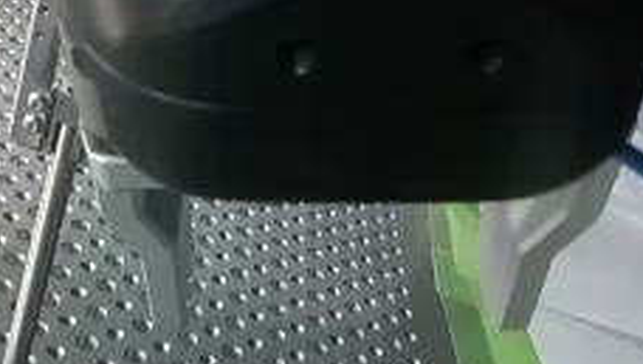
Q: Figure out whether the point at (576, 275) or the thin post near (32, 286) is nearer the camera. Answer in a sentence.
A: The thin post near (32, 286) is closest.
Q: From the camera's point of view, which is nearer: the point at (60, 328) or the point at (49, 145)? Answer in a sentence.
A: That's the point at (49, 145).
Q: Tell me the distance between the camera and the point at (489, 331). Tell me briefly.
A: 45.8 centimeters from the camera.
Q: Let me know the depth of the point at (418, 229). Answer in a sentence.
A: I'd say 52.9 centimeters.
